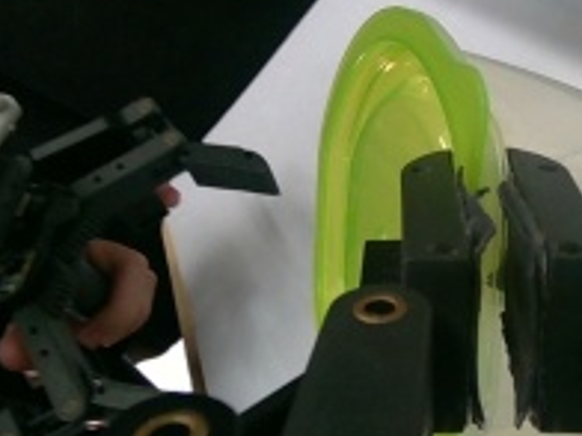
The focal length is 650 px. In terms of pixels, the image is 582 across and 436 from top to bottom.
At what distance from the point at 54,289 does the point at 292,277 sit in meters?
0.099

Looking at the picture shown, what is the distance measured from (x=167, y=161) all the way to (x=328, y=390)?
0.773 ft

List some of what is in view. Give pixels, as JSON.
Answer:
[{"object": "bowl", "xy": [390, 126]}]

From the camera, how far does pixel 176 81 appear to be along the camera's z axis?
1219 mm

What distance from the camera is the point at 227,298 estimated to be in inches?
14.07

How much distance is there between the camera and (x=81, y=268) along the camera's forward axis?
31.9 centimetres

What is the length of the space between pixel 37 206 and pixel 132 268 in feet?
0.223

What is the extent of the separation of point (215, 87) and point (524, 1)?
102.1 centimetres

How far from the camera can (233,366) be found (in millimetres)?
327

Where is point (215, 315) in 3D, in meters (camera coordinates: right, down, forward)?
(-0.038, 0.051, 0.360)

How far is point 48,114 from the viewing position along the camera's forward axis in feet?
3.878

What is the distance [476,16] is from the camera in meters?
0.286

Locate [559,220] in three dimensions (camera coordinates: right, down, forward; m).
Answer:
(0.035, 0.001, 0.080)

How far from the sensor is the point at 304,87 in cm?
38.9

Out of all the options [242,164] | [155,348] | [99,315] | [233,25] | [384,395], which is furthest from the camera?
[233,25]

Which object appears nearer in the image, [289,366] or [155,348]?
[289,366]

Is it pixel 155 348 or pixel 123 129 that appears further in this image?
pixel 155 348

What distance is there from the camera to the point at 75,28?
1.138 meters
